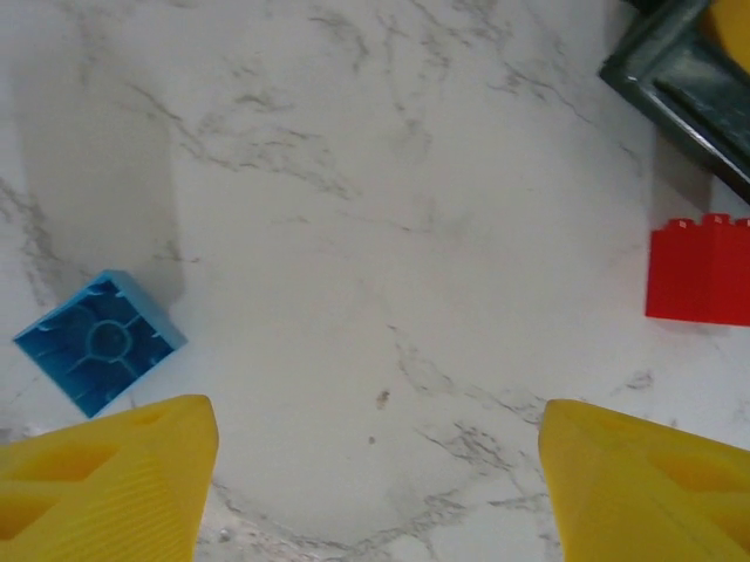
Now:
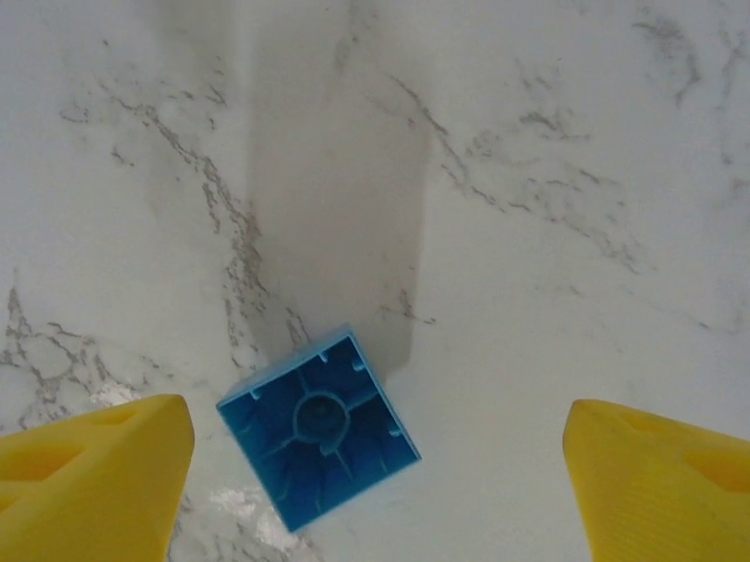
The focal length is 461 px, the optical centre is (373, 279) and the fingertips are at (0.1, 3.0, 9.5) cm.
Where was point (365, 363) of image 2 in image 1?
[126, 293]
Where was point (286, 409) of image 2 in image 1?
[84, 340]
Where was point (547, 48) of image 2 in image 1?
[247, 45]
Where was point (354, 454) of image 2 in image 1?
[139, 360]
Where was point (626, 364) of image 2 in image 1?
[353, 266]
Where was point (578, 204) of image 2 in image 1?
[293, 156]
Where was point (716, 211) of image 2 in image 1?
[400, 144]
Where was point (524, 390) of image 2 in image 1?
[278, 297]
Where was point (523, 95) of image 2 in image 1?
[235, 82]
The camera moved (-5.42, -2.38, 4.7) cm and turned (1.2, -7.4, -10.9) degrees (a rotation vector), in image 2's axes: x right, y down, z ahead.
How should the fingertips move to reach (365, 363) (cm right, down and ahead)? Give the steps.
In image 1: (126, 293)
Lens distortion: small
Corrected for the turn = (126, 293) rotated by (-1.2, 7.4, 10.9) degrees = (199, 263)
Disparity in x = 199 - 365 = -166 px
Pixels from centre = 199 - 373 = -174 px
Depth = (focal length · move right - pixels from centre · move ahead) / disparity = (461 · (-5.42) - (-174) · 4.7) / (-166) = (-2498.62 - (-817.8)) / (-166) = -1680.82 / (-166) = 10.1 cm
Right of the camera = (x - centre x) · depth / focal length = (365 - 373) · 10.1 / 461 = -0.2 cm
Down from the camera = (y - centre y) · depth / focal length = (363 - 279) · 10.1 / 461 = 1.8 cm
Offset = (right, down, depth) - fingertips = (-0.2, 1.8, 10.1) - (0.1, 3.0, 9.5) = (-0.3, -1.2, 0.6) cm
Between the fingers? maybe
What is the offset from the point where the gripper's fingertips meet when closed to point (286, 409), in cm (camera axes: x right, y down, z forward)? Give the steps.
In image 1: (84, 340)
Lens distortion: small
Corrected for the turn = (84, 340) rotated by (-1.2, 7.4, 10.9) degrees = (154, 299)
Disparity in x = 154 - 286 = -132 px
Pixels from centre = 154 - 373 = -219 px
Depth = (focal length · move right - pixels from centre · move ahead) / disparity = (461 · (-5.42) - (-219) · 4.7) / (-132) = (-2498.62 - (-1029.3)) / (-132) = -1469.32 / (-132) = 11.1 cm
Right of the camera = (x - centre x) · depth / focal length = (286 - 373) · 11.1 / 461 = -2.1 cm
Down from the camera = (y - centre y) · depth / focal length = (409 - 279) · 11.1 / 461 = 3.1 cm
Offset = (right, down, depth) - fingertips = (-2.1, 3.1, 11.1) - (0.1, 3.0, 9.5) = (-2.2, 0.1, 1.6) cm
Between the fingers? maybe
